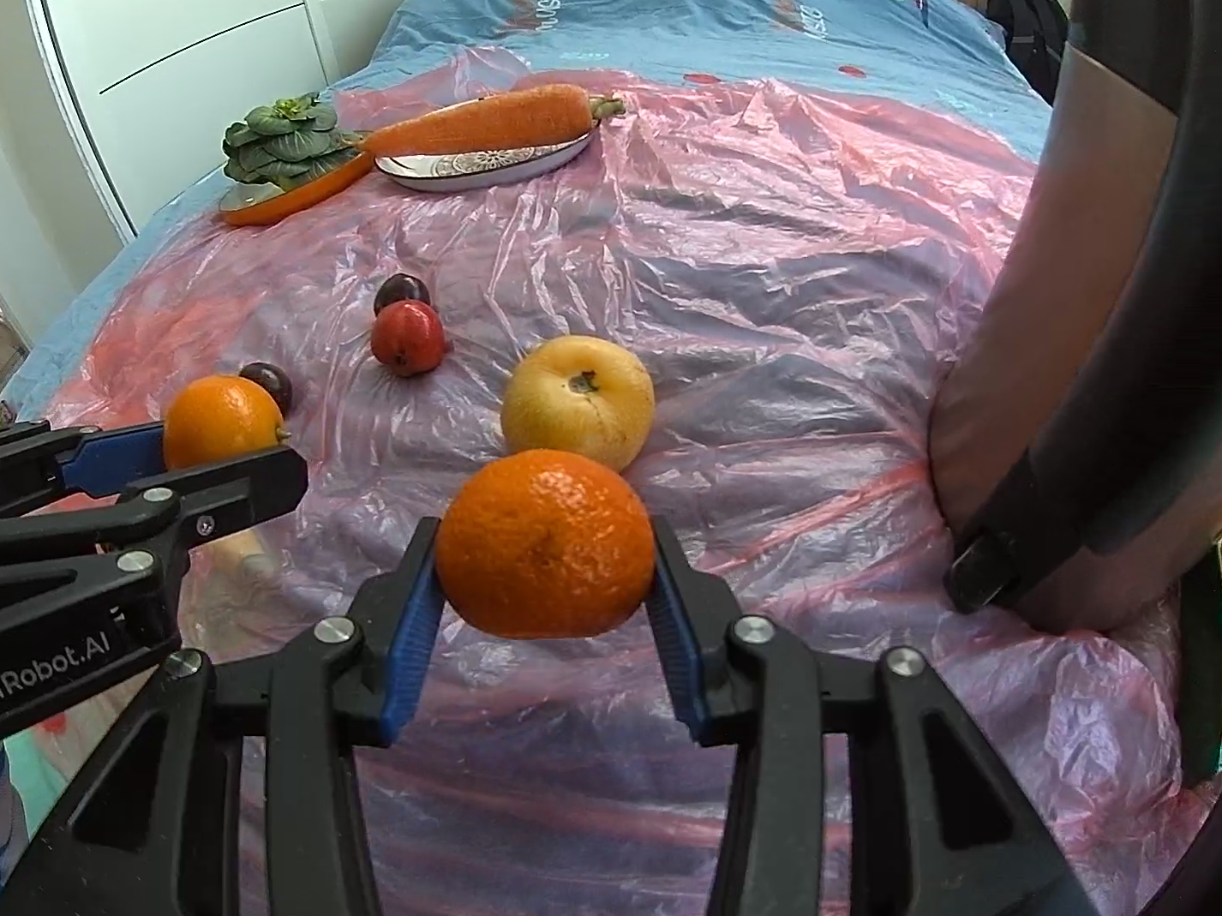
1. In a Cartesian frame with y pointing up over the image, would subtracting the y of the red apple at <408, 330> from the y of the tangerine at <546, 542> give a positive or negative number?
negative
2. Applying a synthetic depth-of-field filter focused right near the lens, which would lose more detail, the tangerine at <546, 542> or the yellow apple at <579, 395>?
the yellow apple
